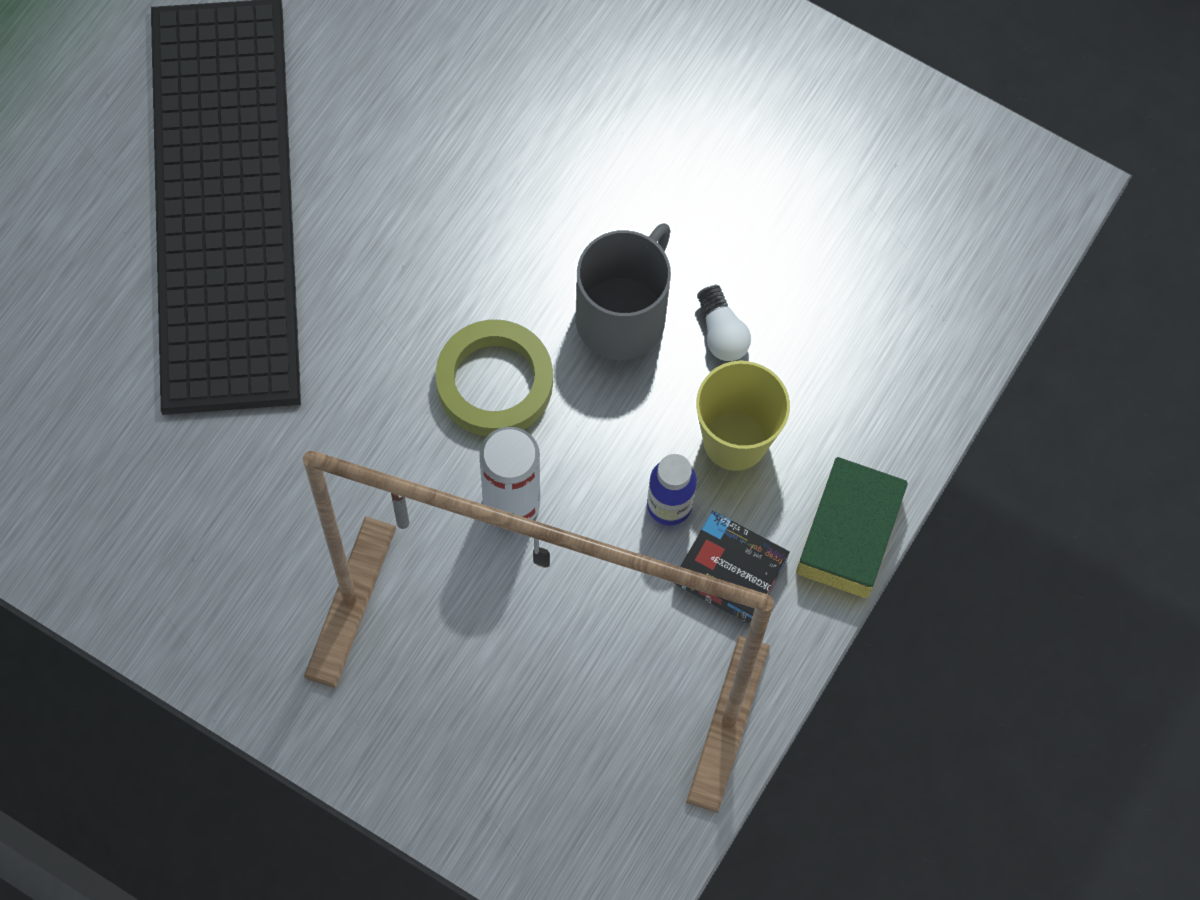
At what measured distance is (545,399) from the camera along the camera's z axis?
2174 mm

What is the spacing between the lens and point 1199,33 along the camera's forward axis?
10.639 feet

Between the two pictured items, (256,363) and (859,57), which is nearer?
(256,363)

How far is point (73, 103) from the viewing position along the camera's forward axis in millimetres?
2298

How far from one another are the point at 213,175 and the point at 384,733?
0.576m

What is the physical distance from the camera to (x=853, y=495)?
2.130 meters

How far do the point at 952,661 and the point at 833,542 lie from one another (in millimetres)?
859

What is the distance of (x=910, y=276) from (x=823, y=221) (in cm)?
10.1

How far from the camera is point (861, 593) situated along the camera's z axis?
6.982 ft

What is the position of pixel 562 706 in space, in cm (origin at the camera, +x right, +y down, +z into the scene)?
(-3.4, 23.1, 209.7)

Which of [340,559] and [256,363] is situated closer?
[340,559]

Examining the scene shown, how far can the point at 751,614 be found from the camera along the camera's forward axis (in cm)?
210.0

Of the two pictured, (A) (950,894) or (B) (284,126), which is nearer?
(B) (284,126)

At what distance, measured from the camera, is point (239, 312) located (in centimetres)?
220.6

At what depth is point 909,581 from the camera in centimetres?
295.7

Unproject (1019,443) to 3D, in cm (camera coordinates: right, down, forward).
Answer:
(54.5, -0.8, 302.5)

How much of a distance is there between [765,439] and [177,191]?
615mm

